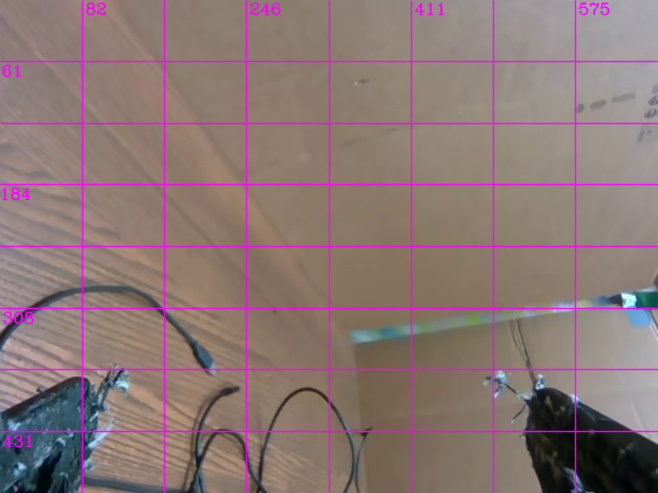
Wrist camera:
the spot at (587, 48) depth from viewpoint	56.8 centimetres
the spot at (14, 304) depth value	28.0 centimetres
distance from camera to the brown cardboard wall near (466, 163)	72.6 centimetres
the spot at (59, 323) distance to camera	31.1 centimetres
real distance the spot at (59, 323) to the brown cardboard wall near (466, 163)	61.7 centimetres
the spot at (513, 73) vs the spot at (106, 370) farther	the spot at (513, 73)
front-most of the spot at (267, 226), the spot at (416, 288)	the spot at (267, 226)
